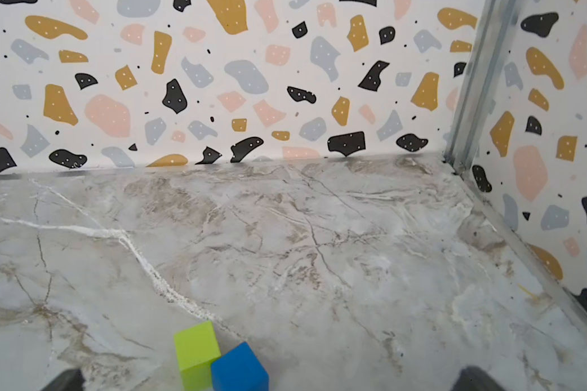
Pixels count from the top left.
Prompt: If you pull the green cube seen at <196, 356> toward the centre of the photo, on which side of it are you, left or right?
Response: Right.

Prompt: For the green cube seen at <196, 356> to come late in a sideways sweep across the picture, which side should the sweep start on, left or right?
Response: Right.

